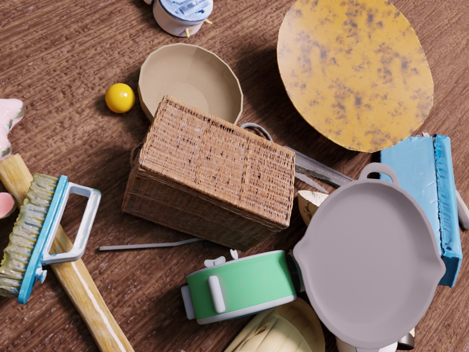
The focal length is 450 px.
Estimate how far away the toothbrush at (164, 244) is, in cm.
57.9
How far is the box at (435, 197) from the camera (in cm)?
71.1
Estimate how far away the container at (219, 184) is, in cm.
56.6
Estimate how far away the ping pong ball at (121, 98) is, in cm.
61.4
